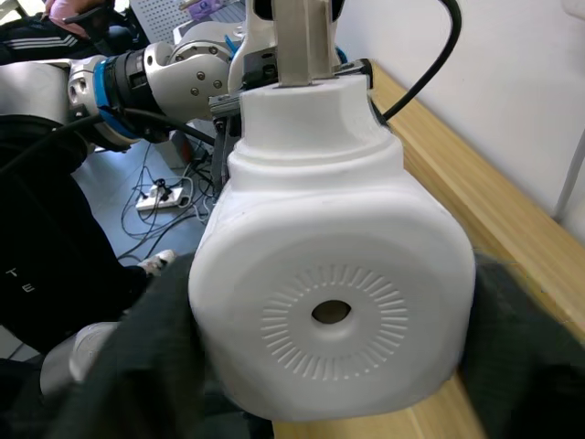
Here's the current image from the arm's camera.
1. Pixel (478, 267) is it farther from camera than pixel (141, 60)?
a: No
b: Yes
a
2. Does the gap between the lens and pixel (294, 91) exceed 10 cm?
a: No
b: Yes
a
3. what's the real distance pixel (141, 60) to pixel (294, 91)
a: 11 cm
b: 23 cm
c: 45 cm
b
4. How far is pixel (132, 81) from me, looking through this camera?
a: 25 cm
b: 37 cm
a
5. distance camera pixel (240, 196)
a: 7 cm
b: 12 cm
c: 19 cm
a
